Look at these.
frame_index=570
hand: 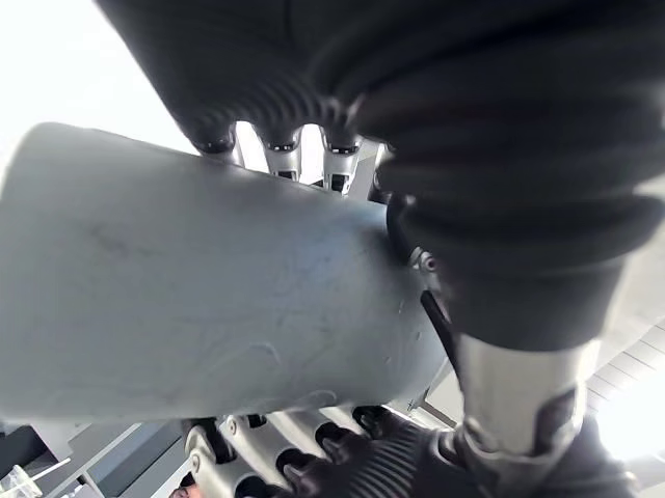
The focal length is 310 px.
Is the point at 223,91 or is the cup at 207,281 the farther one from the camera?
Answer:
cup at 207,281
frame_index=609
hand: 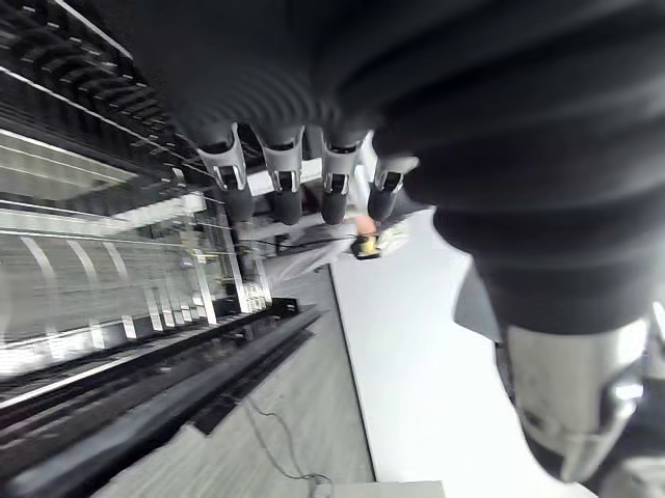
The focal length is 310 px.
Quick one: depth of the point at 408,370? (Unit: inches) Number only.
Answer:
70.7
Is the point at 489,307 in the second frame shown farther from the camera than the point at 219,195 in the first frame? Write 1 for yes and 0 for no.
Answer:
1
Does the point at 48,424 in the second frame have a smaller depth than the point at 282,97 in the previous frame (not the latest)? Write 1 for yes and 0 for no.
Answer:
0
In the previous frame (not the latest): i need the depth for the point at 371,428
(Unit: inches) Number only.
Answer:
5.3
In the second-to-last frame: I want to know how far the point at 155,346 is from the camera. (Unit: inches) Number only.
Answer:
3.4
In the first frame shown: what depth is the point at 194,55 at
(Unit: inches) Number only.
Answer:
2.4
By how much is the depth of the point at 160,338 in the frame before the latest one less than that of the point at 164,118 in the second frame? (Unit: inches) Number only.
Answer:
13.0
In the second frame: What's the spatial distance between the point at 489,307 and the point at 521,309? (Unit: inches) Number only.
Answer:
7.3
